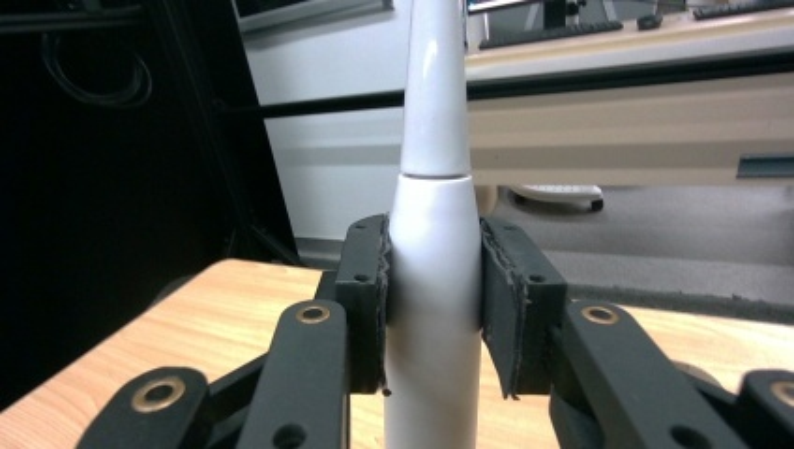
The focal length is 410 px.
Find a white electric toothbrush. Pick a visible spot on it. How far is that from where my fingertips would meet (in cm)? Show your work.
Where the fingertips would meet: pixel (428, 247), depth ≈ 11.2 cm
White electric toothbrush: pixel (433, 223), depth ≈ 9.0 cm
Ahead = object depth - fingertip depth = 9.0 - 11.2 = -2.2 cm
Right of the fingertips ≈ -0.1 cm
Down from the fingertips ≈ -0.7 cm
Straight-line distance = √(ahead² + right² + down²) = √((-2.2)² + (-0.1)² + (-0.7)²) = 2.3 cm
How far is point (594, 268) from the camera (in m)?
1.361
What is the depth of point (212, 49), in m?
1.343
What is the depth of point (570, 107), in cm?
113.9
